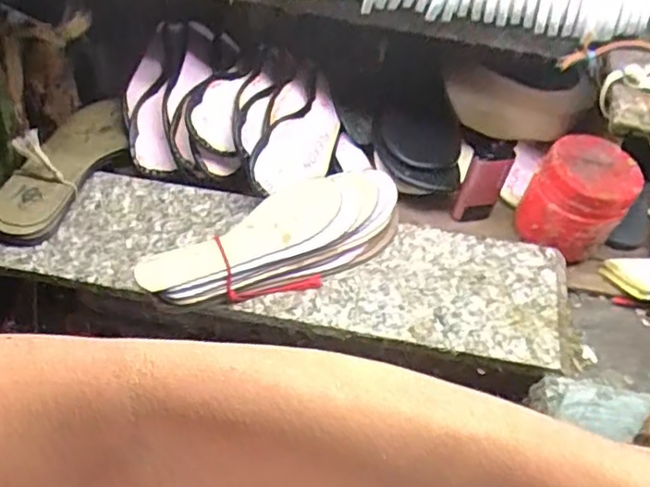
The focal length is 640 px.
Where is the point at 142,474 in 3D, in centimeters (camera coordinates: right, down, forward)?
(-6.5, 8.3, 21.6)

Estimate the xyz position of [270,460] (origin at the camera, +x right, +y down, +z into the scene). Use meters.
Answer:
(-0.019, 0.076, 0.216)

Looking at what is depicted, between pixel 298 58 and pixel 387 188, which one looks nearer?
pixel 387 188

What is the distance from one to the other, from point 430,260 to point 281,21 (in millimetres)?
306

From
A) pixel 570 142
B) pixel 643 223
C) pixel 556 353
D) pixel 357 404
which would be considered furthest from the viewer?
pixel 643 223

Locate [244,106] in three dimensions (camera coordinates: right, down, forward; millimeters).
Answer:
(-87, -143, 698)

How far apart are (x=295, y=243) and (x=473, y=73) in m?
0.293

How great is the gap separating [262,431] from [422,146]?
0.693 meters

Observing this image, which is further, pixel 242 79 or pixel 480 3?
pixel 242 79

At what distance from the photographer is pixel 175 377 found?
0.216 m

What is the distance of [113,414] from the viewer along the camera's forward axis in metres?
0.208

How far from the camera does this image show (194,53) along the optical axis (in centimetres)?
80.5

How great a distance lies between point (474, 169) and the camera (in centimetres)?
69.4

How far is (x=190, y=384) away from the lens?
0.709ft

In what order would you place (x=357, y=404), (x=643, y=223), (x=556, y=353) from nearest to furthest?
(x=357, y=404), (x=556, y=353), (x=643, y=223)

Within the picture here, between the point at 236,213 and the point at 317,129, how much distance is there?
0.140 m

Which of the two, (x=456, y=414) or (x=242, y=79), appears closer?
(x=456, y=414)

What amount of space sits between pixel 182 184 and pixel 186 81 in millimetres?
112

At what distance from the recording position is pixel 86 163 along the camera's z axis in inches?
28.13

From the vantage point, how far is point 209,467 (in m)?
0.218

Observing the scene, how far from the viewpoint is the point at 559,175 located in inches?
25.36

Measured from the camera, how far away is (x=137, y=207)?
683 mm

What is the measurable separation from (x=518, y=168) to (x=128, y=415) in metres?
0.654
